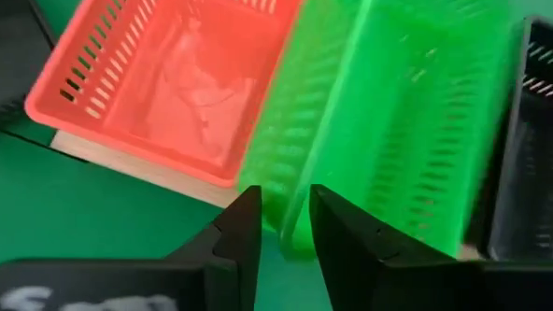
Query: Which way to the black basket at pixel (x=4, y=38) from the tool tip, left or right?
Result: Confirmed: left.
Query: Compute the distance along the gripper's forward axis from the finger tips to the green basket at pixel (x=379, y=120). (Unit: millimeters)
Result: Around 107 millimeters to go.
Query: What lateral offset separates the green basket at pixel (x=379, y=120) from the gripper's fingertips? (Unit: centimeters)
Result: Around 7.5 centimeters to the right.
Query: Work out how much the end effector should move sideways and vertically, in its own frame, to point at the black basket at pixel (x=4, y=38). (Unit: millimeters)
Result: Move 216 millimeters to the left and 51 millimeters up.
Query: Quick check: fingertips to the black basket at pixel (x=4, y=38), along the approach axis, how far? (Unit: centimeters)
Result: 16.5 centimeters ahead.
